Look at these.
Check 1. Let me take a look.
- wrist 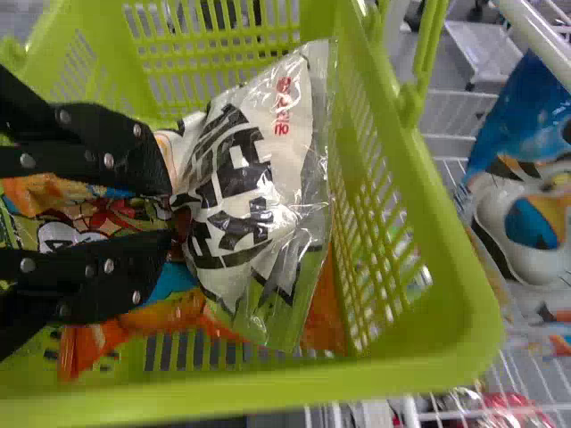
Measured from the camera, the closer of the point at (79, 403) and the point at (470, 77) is the point at (79, 403).
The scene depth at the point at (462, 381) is 13 cm.
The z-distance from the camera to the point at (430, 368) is 13 cm.
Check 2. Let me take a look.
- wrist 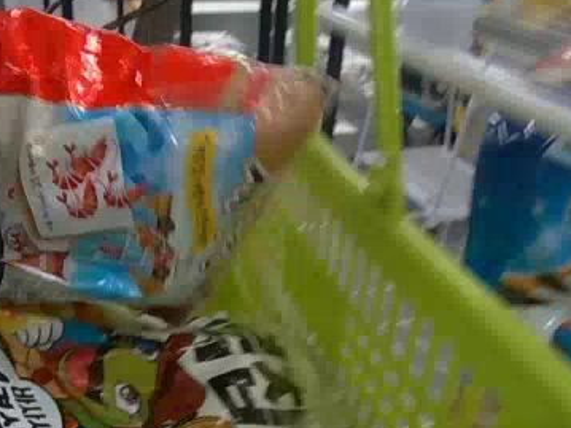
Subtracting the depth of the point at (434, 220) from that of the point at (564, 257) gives -189 cm.
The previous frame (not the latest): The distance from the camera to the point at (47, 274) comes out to 11 cm.
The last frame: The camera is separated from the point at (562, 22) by 43 cm.
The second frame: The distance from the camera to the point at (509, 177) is 43 cm.
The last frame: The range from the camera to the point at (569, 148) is 40 cm.
